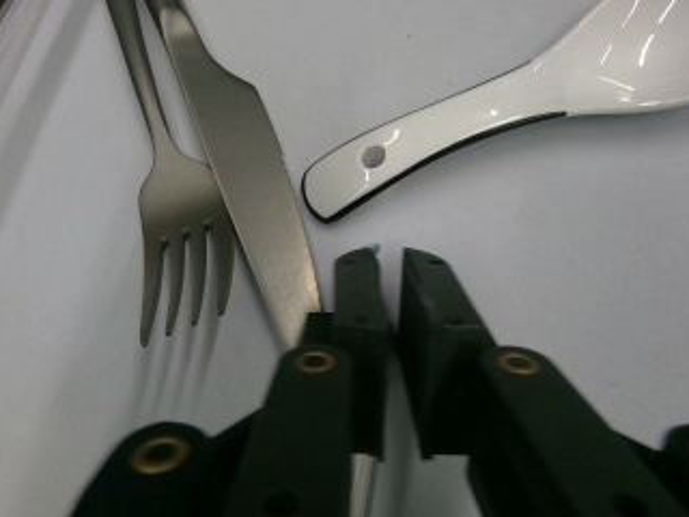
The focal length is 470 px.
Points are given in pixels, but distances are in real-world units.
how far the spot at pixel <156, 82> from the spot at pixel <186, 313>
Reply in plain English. Going straight from the spot at pixel <156, 82> to the spot at pixel <186, 313> covers 74 millimetres.
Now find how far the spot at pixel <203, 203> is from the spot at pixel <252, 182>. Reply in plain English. The direct distance between the spot at pixel <252, 182> and the spot at pixel <203, 203> works out to 14 millimetres.
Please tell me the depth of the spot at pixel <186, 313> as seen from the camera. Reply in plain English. The camera depth at the spot at pixel <186, 313> is 117 millimetres.
